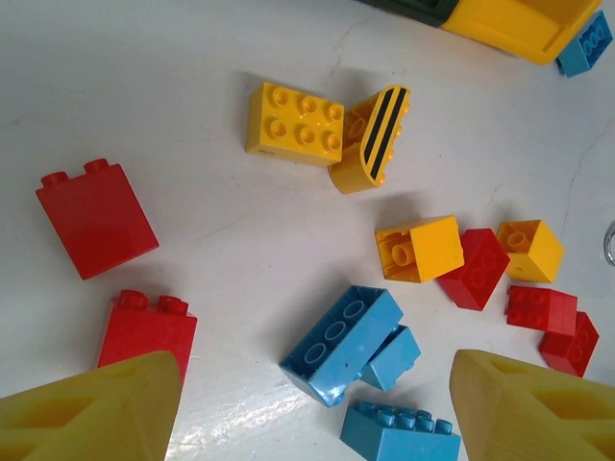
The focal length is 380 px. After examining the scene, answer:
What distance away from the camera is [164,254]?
0.575ft

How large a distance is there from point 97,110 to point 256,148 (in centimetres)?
7.2

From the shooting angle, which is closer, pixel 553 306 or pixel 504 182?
pixel 553 306

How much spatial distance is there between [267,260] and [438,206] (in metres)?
0.135

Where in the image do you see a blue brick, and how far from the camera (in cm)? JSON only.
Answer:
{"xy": [341, 341], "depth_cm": 18.4}

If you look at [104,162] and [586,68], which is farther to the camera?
[586,68]

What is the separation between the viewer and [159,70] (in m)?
0.178

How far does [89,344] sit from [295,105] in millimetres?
145

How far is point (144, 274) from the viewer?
0.171m

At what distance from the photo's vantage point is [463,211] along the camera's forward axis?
0.915 feet

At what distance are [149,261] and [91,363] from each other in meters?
0.048

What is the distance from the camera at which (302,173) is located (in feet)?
0.700

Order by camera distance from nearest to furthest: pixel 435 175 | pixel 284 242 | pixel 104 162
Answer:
pixel 104 162 → pixel 284 242 → pixel 435 175

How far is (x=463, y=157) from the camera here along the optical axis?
11.10 inches

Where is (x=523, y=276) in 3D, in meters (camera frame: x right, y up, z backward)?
(0.166, -0.036, -0.289)

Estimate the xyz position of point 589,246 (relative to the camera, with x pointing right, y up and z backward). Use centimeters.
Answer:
(27.7, -1.6, -36.8)

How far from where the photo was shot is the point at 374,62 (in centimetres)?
24.3

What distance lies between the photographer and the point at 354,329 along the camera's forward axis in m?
0.188
